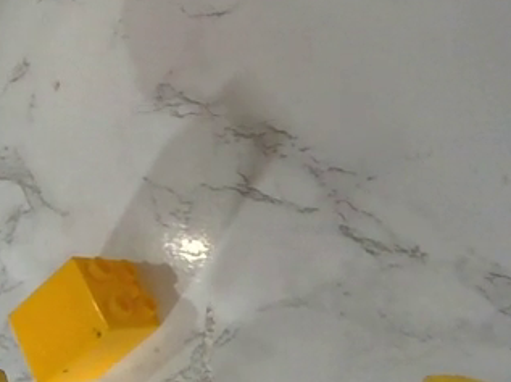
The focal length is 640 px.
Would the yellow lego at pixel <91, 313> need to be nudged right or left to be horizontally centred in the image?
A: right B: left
A
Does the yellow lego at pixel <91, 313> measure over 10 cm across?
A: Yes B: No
B
